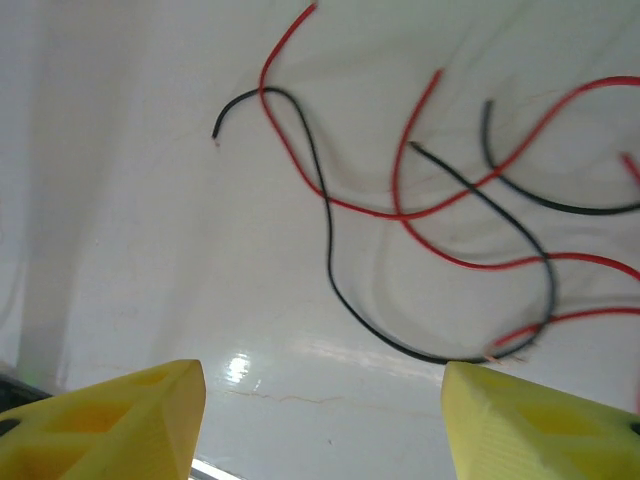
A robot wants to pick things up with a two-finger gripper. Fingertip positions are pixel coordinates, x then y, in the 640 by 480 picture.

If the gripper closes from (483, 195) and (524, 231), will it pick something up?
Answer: No

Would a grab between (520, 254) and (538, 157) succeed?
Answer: No

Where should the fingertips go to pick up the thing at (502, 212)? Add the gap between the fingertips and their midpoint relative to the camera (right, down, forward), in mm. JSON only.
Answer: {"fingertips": [[484, 232], [523, 192]], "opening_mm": 26, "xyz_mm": [92, -13, 194]}

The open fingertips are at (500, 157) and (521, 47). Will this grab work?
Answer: No

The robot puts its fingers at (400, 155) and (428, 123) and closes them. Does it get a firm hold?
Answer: No

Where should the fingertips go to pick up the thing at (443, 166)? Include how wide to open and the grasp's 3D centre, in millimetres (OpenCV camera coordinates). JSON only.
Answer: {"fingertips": [[426, 184], [458, 143]], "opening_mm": 26, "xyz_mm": [65, -40, 206]}

